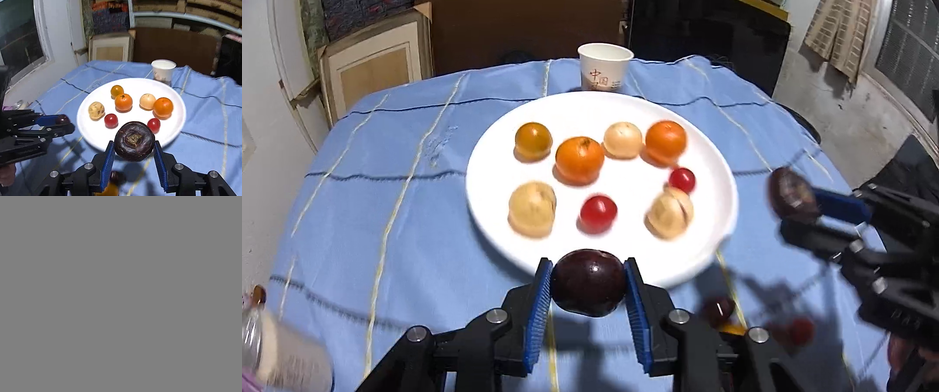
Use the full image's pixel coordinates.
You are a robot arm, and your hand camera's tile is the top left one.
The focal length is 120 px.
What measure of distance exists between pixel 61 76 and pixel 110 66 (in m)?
1.05

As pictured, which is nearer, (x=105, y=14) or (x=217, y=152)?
(x=217, y=152)

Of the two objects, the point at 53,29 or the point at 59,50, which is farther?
the point at 59,50

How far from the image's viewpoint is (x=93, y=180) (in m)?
0.06

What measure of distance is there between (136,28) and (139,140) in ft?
4.27

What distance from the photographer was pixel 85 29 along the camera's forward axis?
138.8 cm

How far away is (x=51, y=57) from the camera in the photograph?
1.20m

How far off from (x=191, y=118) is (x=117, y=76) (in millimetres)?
331

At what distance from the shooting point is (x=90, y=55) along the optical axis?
1527mm

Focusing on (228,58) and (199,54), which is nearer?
(228,58)

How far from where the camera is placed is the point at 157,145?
0.331ft

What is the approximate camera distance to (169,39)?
3.323ft

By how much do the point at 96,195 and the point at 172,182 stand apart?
0.14 meters

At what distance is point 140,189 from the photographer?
0.512ft

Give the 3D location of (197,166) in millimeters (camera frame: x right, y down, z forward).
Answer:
(143, 126, 164)

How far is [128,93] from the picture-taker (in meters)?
0.36

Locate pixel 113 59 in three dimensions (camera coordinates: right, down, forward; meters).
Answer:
(-0.091, -0.454, 1.369)

